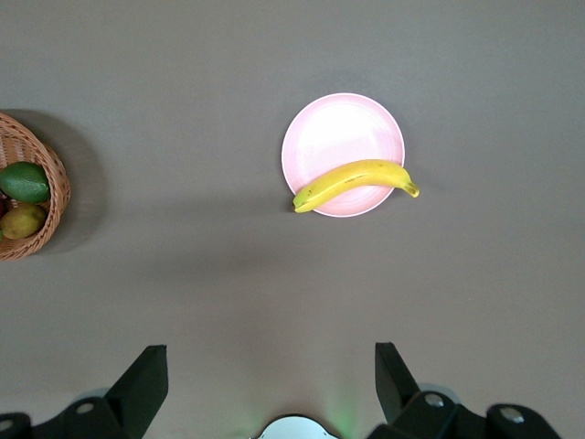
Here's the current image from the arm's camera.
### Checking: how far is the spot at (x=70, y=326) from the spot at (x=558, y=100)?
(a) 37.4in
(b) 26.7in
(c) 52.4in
a

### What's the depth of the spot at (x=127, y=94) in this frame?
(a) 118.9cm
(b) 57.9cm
b

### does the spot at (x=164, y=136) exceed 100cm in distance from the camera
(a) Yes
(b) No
b

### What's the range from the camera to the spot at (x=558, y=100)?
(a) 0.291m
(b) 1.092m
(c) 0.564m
c

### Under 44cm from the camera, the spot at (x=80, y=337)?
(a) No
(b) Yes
a

